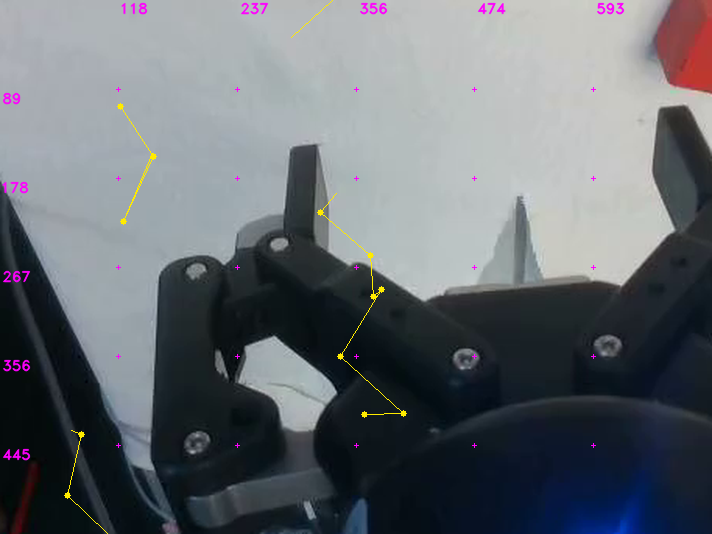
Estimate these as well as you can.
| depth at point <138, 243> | 75 cm. |
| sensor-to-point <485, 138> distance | 66 cm. |
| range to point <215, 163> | 69 cm. |
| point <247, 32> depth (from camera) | 61 cm. |
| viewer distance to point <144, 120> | 66 cm. |
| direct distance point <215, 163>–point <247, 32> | 11 cm. |
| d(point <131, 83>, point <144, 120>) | 3 cm. |
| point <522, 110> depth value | 64 cm. |
